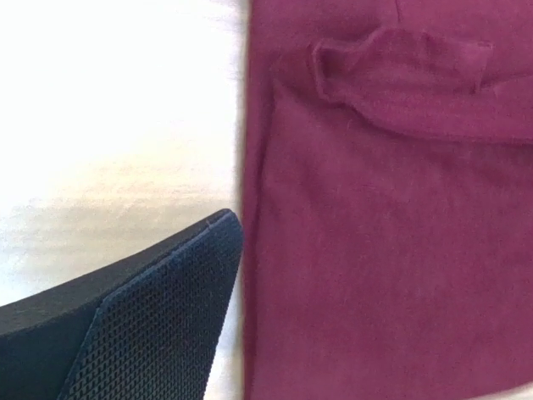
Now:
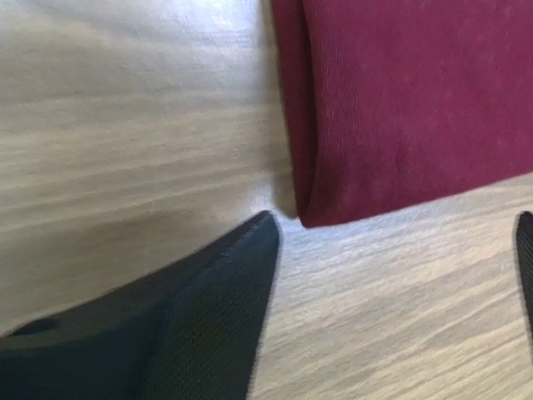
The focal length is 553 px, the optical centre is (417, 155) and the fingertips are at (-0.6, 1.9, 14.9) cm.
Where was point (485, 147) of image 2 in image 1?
[386, 396]
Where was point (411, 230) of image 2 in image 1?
out of view
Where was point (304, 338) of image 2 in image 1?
out of view
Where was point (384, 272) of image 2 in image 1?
out of view
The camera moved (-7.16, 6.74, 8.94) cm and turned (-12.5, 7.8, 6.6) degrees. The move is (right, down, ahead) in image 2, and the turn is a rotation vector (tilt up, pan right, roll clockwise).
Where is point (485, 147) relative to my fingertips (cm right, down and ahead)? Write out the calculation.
Same point in image 1: (386, 396)
Lens distortion: small
Without the rotation = (386, 396) rotated by (12.5, -7.8, -6.6) degrees = (334, 271)
Disparity in x = 334 − 485 = -151 px
Pixels from centre = 334 − 417 = -83 px
Depth = (focal length × move right − pixels from centre × move ahead) ÷ disparity = (553 × (-7.16) − (-83) × 8.94) ÷ (-151) = (-3959.48 − (-742.02)) ÷ (-151) = -3217.46 ÷ (-151) = 21.3 cm
Right of the camera = (x − centre x) × depth ÷ focal length = (485 − 417) × 21.3 ÷ 553 = 2.6 cm
Down from the camera = (y − centre y) × depth ÷ focal length = (147 − 155) × 21.3 ÷ 553 = -0.3 cm
From the fingertips = (right, down, depth) − fingertips = (2.6, -0.3, 21.3) − (-0.6, 1.9, 14.9) = (3.2, -2.2, 6.4) cm
Between the fingers? no
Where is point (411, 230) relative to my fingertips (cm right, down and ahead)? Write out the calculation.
Same point in image 1: out of view, so can't triangulate
Depth ≈ 21.7 cm
Right of the camera = (x − centre x) × depth ÷ focal length = (411 − 417) × 21.7 ÷ 553 = -0.2 cm
Down from the camera = (y − centre y) × depth ÷ focal length = (230 − 155) × 21.7 ÷ 553 = 2.9 cm
From the fingertips = (right, down, depth) − fingertips = (-0.2, 2.9, 21.7) − (-0.6, 1.9, 14.9) = (0.4, 1.0, 6.8) cm
Between the fingers? no
